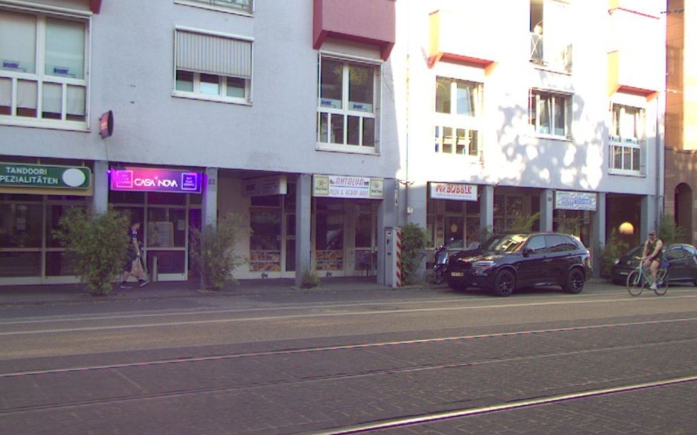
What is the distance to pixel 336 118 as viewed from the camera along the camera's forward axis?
23.7 m

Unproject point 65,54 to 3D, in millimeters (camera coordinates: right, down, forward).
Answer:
(-6669, -3678, 15609)

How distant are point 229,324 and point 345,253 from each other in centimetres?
1248

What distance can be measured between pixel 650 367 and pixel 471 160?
15386 millimetres

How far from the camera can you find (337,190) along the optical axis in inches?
771

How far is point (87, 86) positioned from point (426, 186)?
34.5 feet

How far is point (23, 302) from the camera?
1421cm

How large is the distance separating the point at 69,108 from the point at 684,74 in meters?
29.5

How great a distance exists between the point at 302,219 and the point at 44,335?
993 centimetres

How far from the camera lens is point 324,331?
10311 mm

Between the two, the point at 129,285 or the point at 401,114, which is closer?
the point at 129,285

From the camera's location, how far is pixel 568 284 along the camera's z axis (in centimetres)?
2062

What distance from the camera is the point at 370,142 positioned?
2037 cm

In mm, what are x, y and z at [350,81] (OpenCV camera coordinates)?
(41, -4334, 22811)

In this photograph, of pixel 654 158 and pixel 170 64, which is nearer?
pixel 170 64

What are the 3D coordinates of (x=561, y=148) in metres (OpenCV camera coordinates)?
(7.46, -2.34, 24.85)

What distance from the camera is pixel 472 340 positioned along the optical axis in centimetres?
900

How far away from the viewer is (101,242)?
49.8ft

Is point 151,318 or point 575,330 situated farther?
point 151,318

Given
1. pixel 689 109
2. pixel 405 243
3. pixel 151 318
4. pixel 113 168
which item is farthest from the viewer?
pixel 689 109

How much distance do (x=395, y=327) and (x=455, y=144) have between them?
14.4 meters

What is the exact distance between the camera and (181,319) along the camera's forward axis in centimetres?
1173

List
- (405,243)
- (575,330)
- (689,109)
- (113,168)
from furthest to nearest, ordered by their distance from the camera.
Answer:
(689,109) > (405,243) > (113,168) > (575,330)
